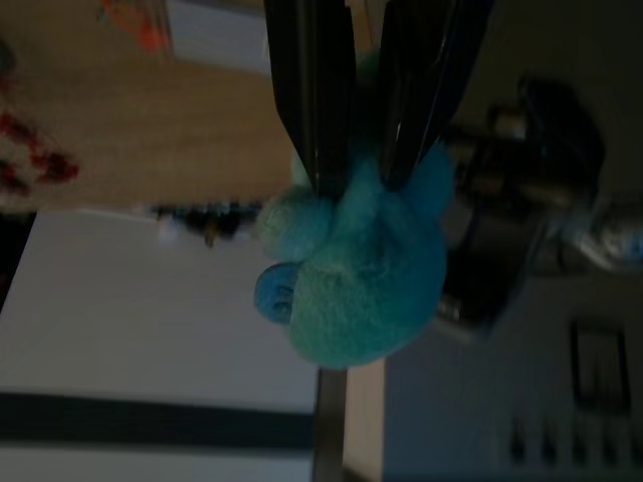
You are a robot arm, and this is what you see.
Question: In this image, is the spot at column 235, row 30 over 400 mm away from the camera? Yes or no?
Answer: no

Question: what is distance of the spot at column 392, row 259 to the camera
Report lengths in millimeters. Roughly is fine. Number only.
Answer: 98

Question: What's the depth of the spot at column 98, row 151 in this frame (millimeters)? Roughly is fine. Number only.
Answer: 478

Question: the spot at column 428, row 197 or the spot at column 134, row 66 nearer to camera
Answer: spot at column 428, row 197

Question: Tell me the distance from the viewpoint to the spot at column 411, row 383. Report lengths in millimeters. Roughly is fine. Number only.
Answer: 435

